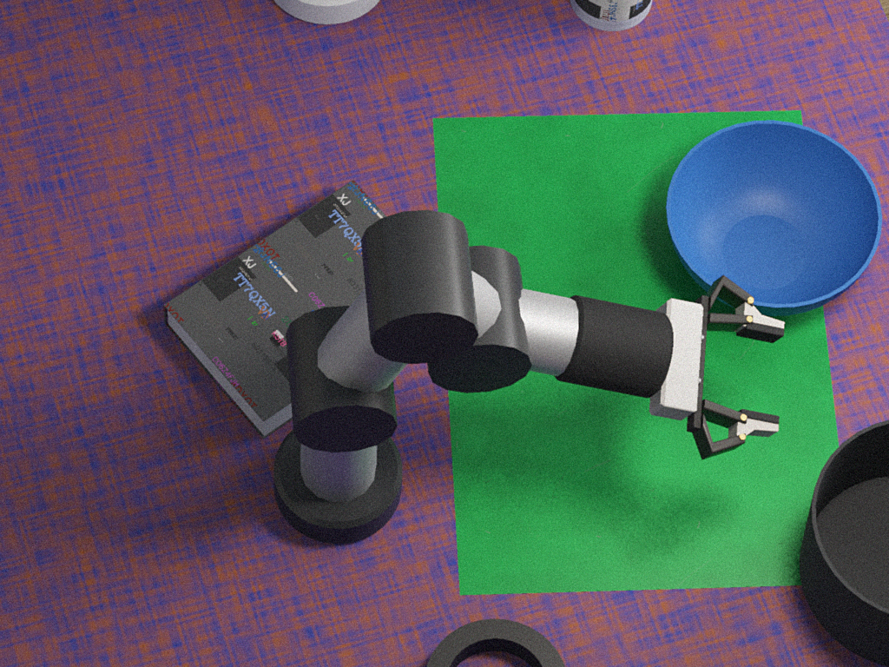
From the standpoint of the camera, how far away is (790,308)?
285.3 centimetres

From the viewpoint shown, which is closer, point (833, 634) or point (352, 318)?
point (352, 318)

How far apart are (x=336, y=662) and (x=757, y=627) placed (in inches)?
12.71

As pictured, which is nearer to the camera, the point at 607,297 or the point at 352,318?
the point at 352,318

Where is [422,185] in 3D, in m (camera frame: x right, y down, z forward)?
(-0.018, -0.120, 2.966)

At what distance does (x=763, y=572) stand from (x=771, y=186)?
0.34m

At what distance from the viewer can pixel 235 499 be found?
2825 millimetres

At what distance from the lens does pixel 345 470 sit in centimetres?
274.3

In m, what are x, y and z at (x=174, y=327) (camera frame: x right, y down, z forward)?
(-0.213, -0.004, 2.886)

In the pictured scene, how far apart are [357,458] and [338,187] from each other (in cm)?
31.3

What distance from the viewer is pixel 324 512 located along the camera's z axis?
9.135 feet

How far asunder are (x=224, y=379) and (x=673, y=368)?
1.229ft

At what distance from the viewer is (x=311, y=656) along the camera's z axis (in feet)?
9.07

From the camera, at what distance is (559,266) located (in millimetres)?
2935

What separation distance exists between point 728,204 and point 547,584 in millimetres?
368

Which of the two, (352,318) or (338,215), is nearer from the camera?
(352,318)

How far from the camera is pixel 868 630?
8.980ft

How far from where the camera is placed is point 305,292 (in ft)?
9.45

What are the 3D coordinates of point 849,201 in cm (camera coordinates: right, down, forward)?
(32.5, -10.6, 293.4)

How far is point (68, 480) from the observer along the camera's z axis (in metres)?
2.83

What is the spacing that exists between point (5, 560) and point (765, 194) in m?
0.68
